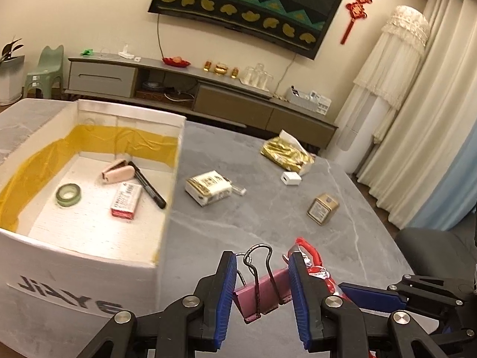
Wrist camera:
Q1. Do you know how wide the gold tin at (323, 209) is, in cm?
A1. 5.0 cm

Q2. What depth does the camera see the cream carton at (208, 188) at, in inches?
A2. 15.6 in

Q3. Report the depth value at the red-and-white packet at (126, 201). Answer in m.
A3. 0.307 m

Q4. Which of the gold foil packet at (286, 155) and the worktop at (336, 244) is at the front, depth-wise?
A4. the worktop

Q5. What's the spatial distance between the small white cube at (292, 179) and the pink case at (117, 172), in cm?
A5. 39.6 cm

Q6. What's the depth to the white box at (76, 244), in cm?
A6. 22.9 cm

